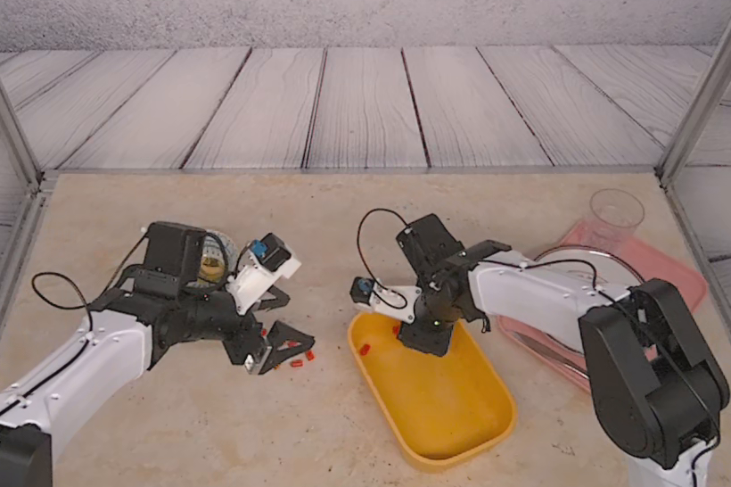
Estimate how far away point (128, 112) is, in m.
1.177
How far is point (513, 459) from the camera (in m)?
0.889
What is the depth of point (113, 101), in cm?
115.7
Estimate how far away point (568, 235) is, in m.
1.122
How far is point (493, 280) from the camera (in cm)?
69.7
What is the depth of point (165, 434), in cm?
91.8
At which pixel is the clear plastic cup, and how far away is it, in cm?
(616, 218), 110.4 cm
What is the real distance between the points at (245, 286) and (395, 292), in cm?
23.3
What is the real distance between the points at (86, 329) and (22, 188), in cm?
77.4
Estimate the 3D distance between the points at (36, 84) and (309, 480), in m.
0.772
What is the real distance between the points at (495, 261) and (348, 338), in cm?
29.1
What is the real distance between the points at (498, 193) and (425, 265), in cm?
45.4
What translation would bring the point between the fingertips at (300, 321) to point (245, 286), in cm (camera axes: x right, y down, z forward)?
-6.2, -5.1, -7.7
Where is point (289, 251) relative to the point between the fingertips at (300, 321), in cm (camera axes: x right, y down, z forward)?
-1.2, -9.1, -7.9
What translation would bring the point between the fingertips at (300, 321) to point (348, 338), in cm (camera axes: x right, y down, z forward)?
6.4, 3.9, 9.9
